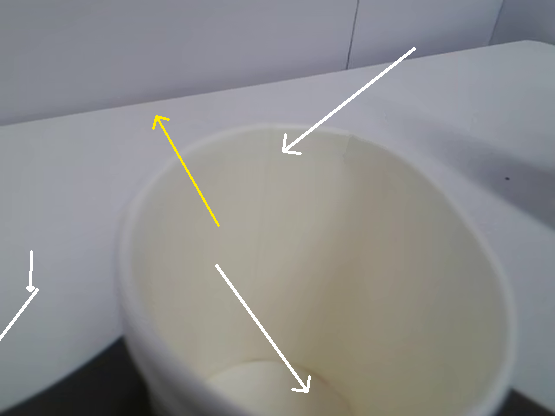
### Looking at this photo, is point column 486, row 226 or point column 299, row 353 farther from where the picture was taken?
Point column 486, row 226.

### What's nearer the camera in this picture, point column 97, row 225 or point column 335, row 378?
Point column 335, row 378.

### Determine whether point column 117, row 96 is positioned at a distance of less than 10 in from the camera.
No.

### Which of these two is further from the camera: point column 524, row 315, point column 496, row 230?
Point column 496, row 230.

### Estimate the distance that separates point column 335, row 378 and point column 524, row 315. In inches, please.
Roughly 3.9 in.

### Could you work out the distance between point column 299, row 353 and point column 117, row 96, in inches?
Roughly 10.1 in.

